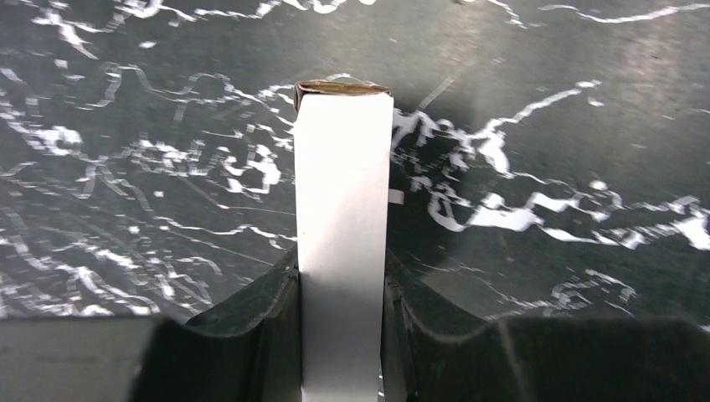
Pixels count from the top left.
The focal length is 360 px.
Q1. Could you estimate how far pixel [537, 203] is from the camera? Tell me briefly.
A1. 16.6 centimeters, roughly.

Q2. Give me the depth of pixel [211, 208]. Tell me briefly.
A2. Its depth is about 24.9 centimeters.

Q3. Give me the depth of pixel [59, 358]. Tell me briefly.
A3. 3.7 centimeters.

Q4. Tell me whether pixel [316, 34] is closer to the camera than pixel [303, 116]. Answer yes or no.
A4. no

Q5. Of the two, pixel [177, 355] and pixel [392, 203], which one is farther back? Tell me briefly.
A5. That would be pixel [392, 203].

